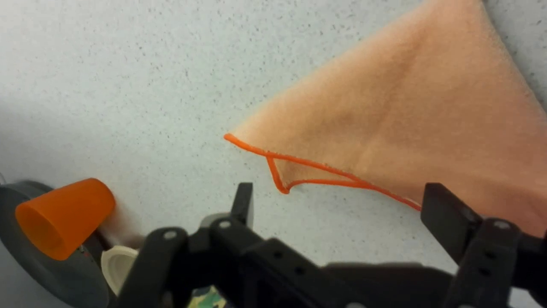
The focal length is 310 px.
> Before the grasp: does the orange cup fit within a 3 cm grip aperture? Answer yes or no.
no
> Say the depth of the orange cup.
34.2 cm
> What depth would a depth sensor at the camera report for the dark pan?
53.3 cm
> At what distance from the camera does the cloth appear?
20.7 cm
